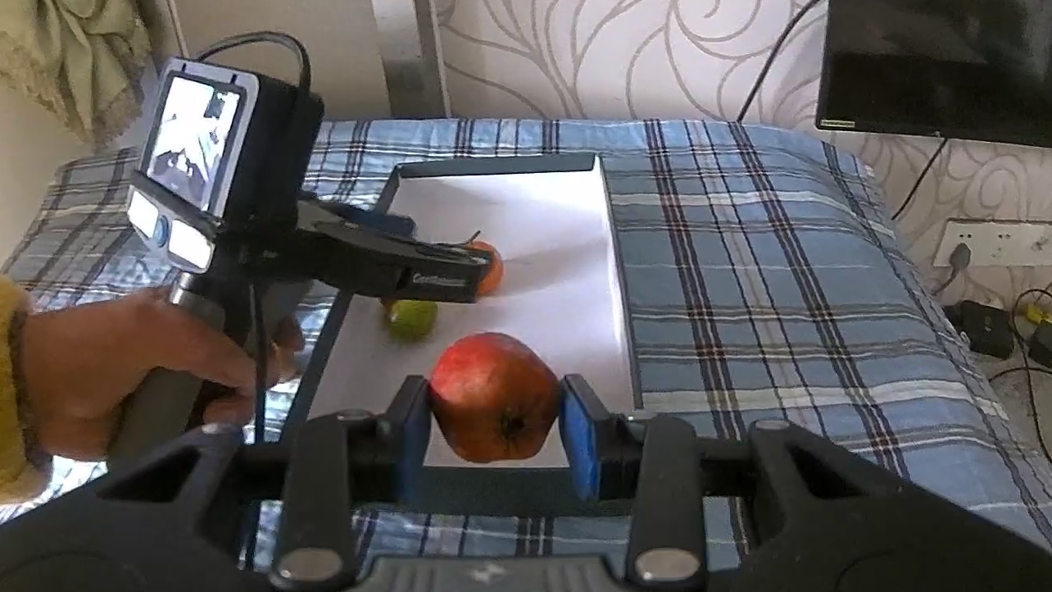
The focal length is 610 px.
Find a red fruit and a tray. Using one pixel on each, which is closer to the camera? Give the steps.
Red fruit: pixel (496, 393), depth ≈ 13.2 cm
Tray: pixel (542, 208), depth ≈ 48.7 cm
Depths: 13.2 < 48.7
Closer: red fruit
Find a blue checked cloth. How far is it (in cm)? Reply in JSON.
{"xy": [774, 289], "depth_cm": 38.9}
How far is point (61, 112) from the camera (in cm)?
62.5
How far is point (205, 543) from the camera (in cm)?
5.6
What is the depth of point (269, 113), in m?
0.21
